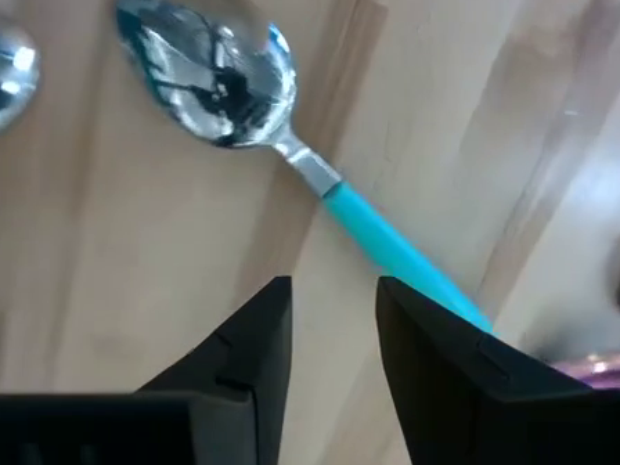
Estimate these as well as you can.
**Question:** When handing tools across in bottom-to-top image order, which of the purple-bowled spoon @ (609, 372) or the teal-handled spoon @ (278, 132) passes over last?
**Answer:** the teal-handled spoon

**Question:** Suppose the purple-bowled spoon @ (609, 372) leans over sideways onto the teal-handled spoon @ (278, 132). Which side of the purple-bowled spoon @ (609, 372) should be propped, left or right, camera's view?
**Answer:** left

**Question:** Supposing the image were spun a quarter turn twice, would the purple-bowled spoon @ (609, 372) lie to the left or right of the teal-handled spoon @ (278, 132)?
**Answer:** left

